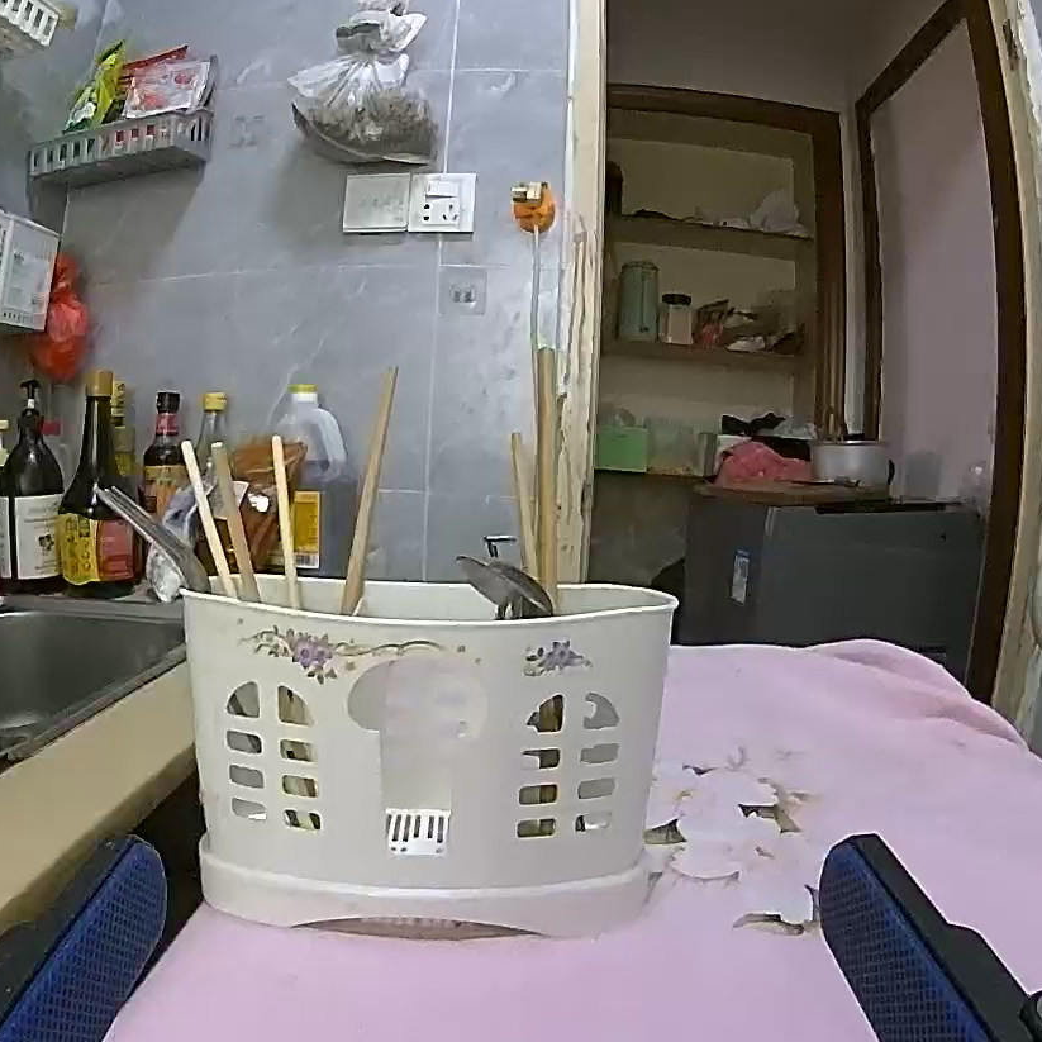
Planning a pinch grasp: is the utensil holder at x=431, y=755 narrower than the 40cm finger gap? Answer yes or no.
Yes.
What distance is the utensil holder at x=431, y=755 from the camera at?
Approximately 267mm.
